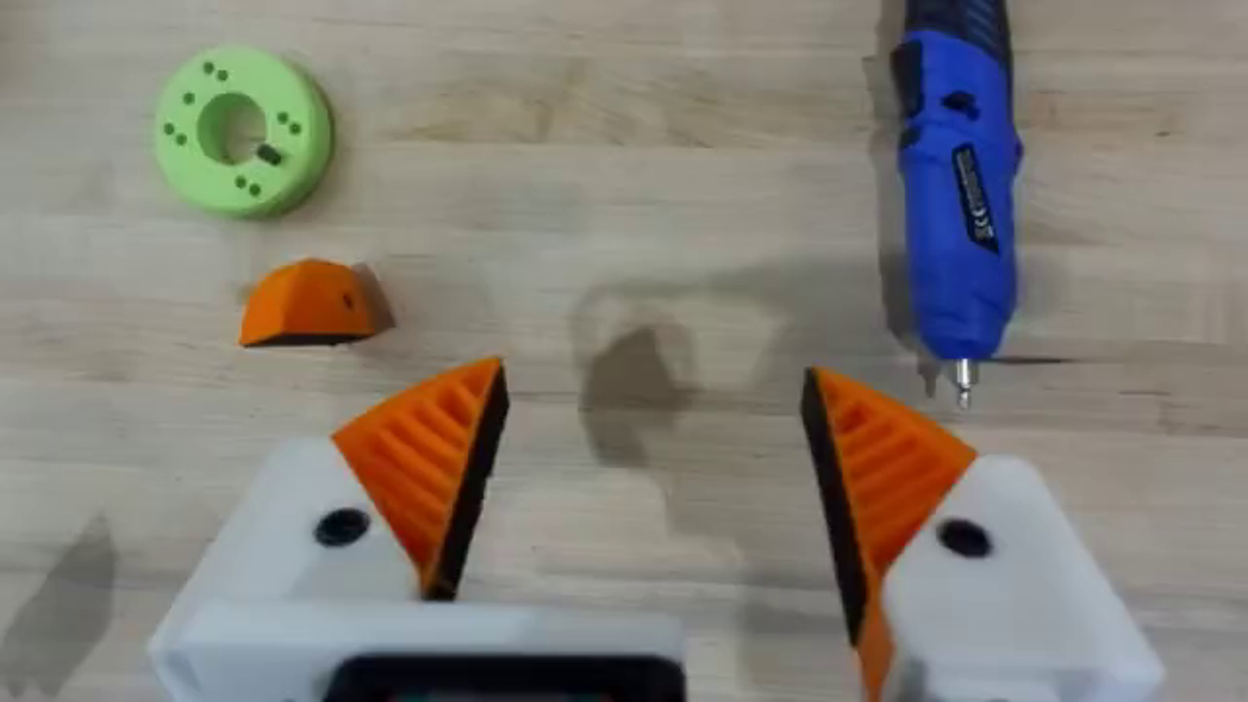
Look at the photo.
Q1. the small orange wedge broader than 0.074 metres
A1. no

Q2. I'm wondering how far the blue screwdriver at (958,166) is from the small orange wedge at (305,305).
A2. 0.301 metres

